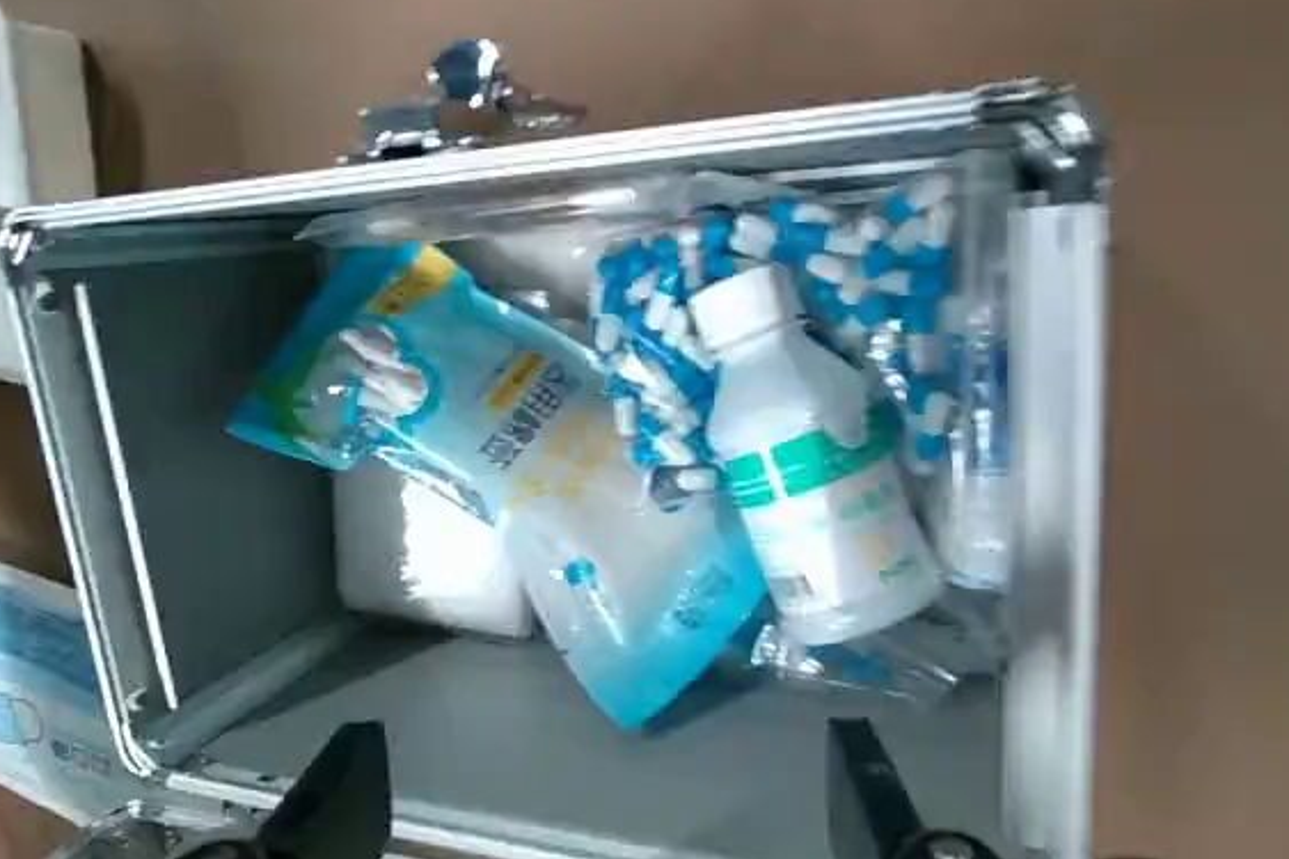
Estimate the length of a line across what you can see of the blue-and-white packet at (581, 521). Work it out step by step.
Physical size ≈ 17.2 cm
Edges: (305, 312), (734, 637)
Apparent size = √((734 - 305)² + (637 - 312)²) = 538 px
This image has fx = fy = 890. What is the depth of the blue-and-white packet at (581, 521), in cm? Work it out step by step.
Distance from the camera = focal length · physical size / apparent size = 890 · 17.2 / 538 = 28.5 cm
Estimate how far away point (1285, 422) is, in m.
0.235
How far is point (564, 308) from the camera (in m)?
0.291
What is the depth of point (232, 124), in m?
0.334
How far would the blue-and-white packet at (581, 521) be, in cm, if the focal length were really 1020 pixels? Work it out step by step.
Distance from the camera = focal length · physical size / apparent size = 1020 · 17.2 / 538 = 32.6 cm
